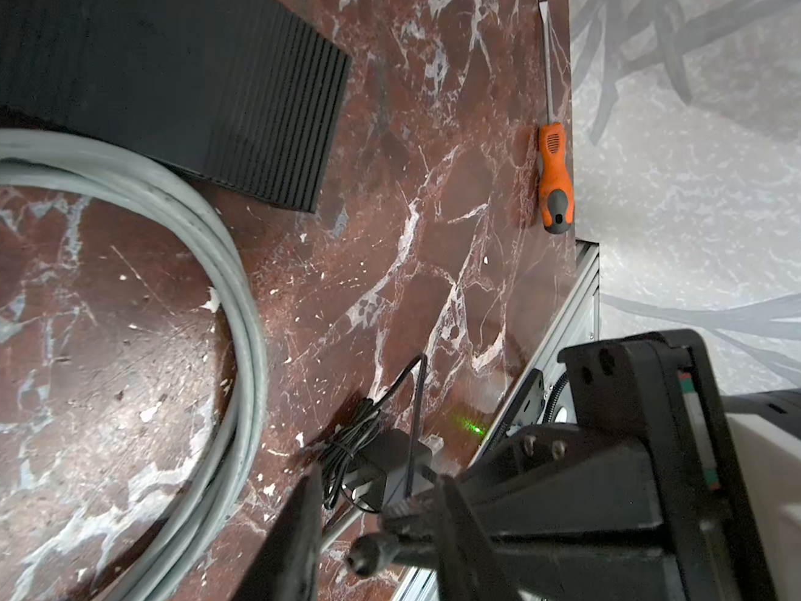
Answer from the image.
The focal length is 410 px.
right shift needed to reach the orange screwdriver @ x=556, y=191? yes
How far away from the viewer does the orange screwdriver @ x=556, y=191 sit (centimeters)? 38.9 cm
